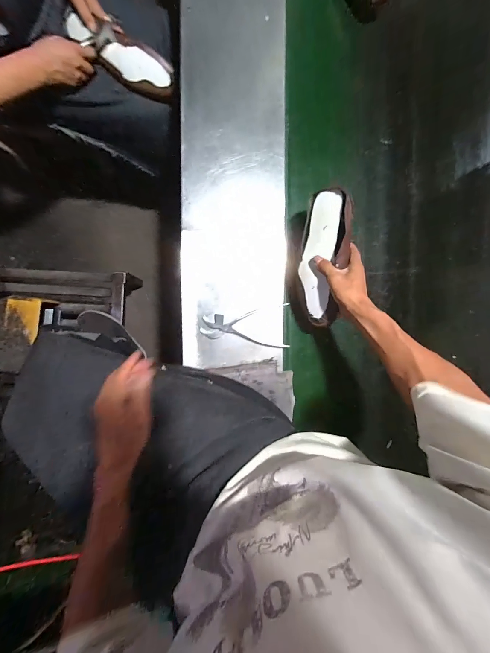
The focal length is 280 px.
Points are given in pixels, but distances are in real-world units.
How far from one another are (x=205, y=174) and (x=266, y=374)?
43.3 cm

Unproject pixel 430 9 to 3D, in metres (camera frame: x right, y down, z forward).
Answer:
(0.585, -1.002, 0.894)

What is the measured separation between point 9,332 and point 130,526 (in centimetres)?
74.8

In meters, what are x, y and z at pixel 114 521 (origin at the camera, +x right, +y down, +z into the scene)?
(-0.176, 0.263, 0.382)

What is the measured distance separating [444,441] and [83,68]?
1.015 m

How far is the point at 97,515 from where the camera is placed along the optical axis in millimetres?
375

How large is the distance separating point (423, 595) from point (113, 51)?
41.86 inches

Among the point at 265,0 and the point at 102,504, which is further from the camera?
the point at 265,0

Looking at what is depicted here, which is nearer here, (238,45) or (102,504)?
(102,504)

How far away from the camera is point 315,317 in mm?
588

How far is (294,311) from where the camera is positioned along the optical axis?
2.185ft

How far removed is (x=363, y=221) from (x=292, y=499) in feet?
2.010

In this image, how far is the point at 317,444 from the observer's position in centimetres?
42.5

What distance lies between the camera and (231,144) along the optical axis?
23.74 inches

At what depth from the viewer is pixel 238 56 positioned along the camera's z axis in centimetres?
60.0

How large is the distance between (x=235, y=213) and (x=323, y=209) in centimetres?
18.4

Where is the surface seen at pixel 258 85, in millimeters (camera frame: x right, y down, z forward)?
(28, -513, 604)

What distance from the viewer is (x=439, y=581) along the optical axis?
0.178 metres

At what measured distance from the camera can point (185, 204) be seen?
591mm

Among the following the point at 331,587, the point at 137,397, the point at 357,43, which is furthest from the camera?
the point at 357,43

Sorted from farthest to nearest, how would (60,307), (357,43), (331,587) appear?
(60,307) > (357,43) > (331,587)

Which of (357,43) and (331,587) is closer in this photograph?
(331,587)

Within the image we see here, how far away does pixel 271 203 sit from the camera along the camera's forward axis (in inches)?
24.34
